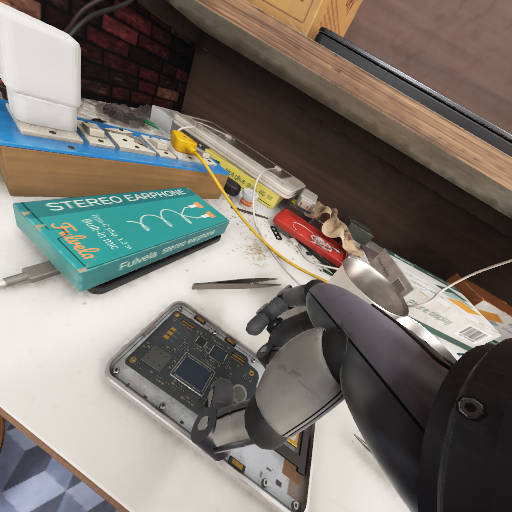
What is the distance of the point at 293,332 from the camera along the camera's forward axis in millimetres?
136

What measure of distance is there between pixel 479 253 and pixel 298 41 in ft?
2.21

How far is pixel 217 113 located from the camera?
65.8cm

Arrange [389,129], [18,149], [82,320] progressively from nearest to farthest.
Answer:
[82,320], [18,149], [389,129]

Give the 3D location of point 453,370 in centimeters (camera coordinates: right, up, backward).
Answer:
(4.2, -2.4, -4.5)

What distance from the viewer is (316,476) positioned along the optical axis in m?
0.14

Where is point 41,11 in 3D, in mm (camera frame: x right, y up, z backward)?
(-339, 387, -339)

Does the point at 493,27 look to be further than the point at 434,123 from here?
Yes

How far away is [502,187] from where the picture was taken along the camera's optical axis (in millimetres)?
288

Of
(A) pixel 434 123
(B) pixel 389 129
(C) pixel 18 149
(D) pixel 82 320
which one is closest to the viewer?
(D) pixel 82 320

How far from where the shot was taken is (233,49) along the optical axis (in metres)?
0.56

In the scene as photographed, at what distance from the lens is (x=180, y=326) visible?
172mm

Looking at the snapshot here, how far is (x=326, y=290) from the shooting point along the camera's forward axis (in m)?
0.10

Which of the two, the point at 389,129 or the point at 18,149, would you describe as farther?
the point at 389,129

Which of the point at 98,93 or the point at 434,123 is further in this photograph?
the point at 98,93

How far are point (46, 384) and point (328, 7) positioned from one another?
0.51 meters

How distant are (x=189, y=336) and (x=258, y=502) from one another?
105 mm

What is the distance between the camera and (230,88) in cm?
61.7

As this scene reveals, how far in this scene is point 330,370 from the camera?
7.0 centimetres

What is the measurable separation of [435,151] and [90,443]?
0.48 meters

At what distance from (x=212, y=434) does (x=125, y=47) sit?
2.302 feet

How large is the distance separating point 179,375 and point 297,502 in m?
0.10

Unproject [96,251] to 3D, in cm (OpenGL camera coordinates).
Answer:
(-11.7, 0.3, -15.7)
